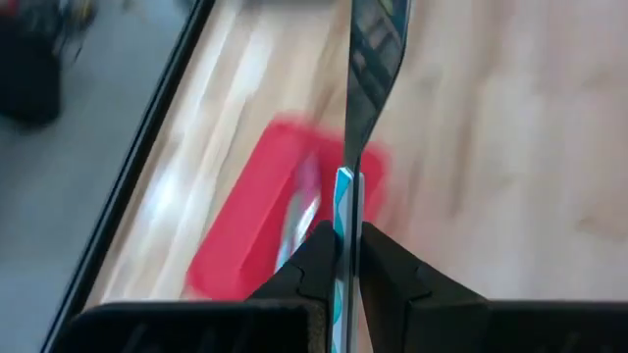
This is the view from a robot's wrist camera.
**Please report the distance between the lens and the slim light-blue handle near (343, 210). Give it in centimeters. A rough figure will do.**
9 centimeters

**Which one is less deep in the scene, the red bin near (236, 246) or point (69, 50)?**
the red bin near (236, 246)

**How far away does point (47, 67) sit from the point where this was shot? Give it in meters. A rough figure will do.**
2.14 meters

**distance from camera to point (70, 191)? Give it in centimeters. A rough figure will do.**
174 centimeters

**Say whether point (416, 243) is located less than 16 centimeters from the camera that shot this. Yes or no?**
no

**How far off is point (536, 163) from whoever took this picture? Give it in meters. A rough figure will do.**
0.29 meters

